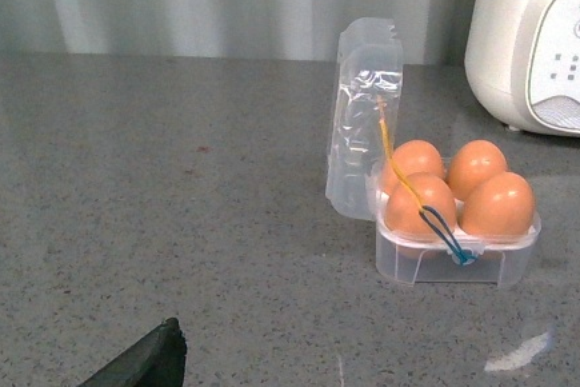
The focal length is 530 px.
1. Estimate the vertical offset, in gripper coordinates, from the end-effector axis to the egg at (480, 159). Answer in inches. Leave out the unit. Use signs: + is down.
2.6
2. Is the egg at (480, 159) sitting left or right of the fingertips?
right
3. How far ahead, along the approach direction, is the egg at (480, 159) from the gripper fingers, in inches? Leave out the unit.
9.7
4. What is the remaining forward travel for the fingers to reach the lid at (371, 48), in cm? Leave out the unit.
20.1
